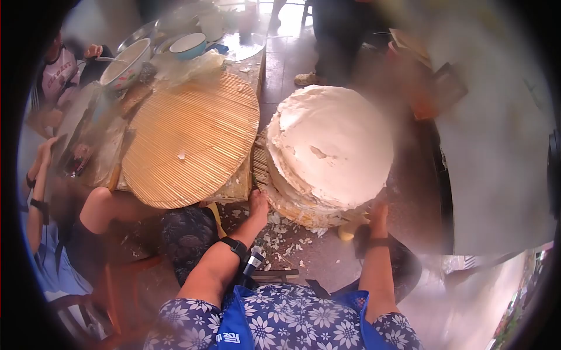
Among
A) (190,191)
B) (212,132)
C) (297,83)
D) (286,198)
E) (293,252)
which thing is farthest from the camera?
(297,83)

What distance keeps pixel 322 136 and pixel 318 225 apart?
278 millimetres

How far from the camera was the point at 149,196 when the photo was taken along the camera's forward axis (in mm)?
326

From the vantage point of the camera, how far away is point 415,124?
93.8 centimetres

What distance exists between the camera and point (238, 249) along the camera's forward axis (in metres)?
0.369

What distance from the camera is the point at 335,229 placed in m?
0.832

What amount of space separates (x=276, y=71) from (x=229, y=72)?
0.729 meters

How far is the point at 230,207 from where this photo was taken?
0.802 m

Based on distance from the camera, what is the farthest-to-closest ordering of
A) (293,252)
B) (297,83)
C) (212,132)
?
(297,83), (293,252), (212,132)

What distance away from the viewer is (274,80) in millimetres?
1055

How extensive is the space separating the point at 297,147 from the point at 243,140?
0.127 m

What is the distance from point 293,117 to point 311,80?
78.2cm

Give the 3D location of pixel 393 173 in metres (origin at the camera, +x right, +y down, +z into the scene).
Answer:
(0.622, -0.001, 0.945)

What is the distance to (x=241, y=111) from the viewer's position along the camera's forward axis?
413 mm

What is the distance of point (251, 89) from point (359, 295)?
55.9cm

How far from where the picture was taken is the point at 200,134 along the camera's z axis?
1.267 ft

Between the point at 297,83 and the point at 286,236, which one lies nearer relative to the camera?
the point at 286,236

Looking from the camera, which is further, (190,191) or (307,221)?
(307,221)

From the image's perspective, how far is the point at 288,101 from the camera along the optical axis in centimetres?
45.2

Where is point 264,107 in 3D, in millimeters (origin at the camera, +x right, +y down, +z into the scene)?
(-143, -384, 978)

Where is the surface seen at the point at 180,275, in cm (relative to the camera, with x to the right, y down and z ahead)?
(-24.2, 22.8, 29.7)

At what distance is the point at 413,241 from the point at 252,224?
961 millimetres
